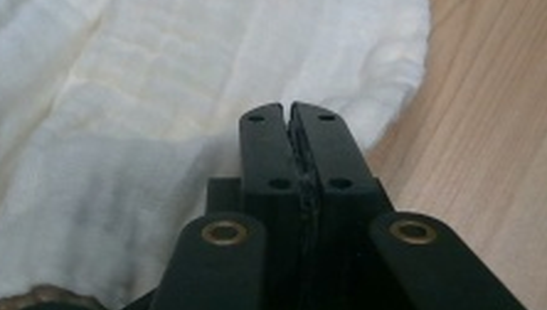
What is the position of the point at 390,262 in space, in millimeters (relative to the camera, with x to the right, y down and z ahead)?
(15, 13, 68)

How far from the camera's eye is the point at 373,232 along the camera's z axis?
74 mm

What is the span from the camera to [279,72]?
0.140 metres

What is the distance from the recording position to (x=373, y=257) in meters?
0.072

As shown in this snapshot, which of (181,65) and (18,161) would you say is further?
(181,65)

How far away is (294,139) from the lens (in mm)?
104

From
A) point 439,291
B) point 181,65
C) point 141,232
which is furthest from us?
point 181,65

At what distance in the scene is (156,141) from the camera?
108mm

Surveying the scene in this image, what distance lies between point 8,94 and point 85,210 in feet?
0.120

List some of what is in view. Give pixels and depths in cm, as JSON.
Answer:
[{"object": "cloth", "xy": [134, 23], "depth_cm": 14.0}]

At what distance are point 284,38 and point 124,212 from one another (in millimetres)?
72

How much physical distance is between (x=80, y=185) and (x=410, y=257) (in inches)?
2.41

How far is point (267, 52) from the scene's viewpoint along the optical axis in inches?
5.64

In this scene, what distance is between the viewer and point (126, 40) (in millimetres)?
138

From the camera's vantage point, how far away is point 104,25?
13.8 centimetres

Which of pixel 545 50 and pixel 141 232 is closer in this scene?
pixel 141 232

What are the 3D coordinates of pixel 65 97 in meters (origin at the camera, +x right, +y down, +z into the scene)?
(-0.047, -0.013, 0.118)

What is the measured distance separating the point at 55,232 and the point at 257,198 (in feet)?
0.128
